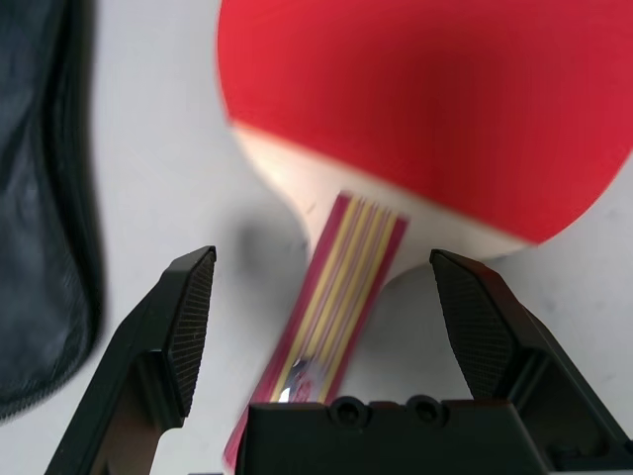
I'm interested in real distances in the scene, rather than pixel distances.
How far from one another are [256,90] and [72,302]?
0.118 m

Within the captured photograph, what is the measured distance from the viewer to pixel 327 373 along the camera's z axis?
170 millimetres

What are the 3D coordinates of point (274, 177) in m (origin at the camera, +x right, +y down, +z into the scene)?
(-0.015, -0.024, 0.156)

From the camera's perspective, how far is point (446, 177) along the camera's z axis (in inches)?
6.12

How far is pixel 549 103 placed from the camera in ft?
0.494

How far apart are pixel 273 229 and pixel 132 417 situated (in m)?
0.101

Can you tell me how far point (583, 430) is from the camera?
0.071 meters

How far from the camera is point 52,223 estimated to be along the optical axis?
16.1 cm

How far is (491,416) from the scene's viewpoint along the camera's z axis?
6.3cm

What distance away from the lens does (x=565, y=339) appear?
0.171m

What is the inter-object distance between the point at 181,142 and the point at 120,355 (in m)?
0.106

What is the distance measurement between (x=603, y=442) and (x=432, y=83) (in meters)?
0.127

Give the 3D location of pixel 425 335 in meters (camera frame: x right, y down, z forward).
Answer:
(0.052, 0.044, 0.175)

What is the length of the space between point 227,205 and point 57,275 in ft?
0.258

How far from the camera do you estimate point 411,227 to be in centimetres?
16.1

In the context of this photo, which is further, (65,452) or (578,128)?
(578,128)

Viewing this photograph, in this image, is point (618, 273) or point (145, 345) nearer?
point (145, 345)

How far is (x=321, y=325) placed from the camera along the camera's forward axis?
0.167 meters

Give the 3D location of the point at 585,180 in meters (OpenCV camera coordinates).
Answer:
(0.110, -0.023, 0.154)

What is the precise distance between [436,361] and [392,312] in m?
0.031

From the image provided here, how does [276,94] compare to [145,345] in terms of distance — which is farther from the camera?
[276,94]
